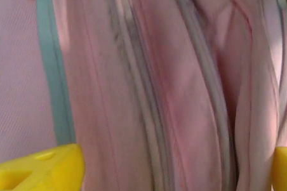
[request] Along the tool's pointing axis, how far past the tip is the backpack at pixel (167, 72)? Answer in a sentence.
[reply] Projected onto the approach axis, the distance from the fingertips to the backpack at pixel (167, 72) comes to 1.7 inches.
